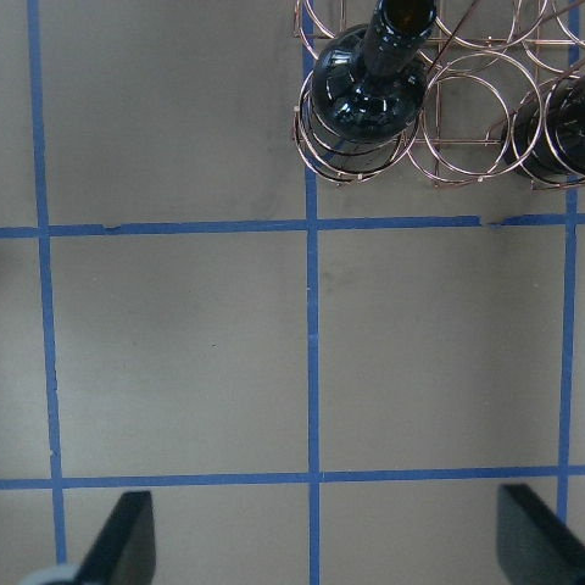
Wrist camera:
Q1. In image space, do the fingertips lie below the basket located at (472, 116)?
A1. yes

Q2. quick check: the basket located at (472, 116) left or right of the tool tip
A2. right

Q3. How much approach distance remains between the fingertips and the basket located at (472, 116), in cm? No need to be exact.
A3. 36

